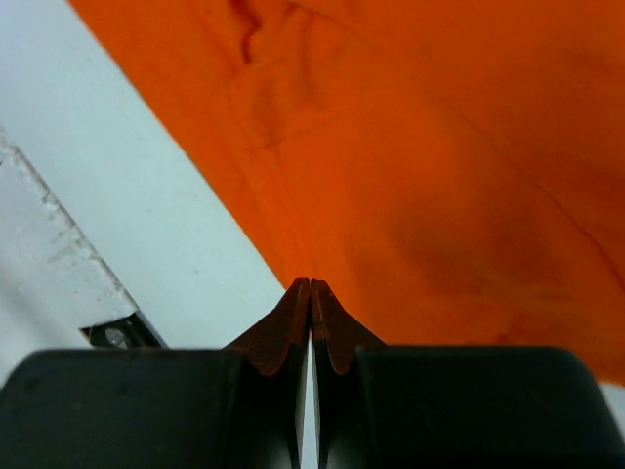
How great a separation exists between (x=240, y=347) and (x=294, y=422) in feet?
0.070

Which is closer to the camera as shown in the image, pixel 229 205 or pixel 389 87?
pixel 389 87

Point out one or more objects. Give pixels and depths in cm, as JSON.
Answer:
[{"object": "orange cloth", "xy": [439, 176], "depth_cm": 16.8}]

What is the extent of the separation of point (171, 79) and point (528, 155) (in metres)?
0.174

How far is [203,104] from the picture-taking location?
200mm

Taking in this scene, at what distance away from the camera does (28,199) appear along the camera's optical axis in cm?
31.5

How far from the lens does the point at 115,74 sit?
21.9 centimetres

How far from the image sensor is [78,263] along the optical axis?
0.331 m

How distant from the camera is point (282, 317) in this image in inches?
3.99

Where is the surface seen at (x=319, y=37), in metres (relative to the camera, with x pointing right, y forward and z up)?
(0.004, 0.159, 0.081)

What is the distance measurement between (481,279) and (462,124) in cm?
7.2

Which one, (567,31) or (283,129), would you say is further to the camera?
(283,129)

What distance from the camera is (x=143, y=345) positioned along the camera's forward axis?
34.2 cm

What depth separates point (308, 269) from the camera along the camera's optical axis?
22.6cm

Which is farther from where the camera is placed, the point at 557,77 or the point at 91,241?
the point at 91,241

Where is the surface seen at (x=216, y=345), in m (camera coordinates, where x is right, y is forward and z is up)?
(-0.075, 0.311, -0.091)

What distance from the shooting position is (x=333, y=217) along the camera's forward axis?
202mm

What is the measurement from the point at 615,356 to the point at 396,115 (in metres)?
0.136
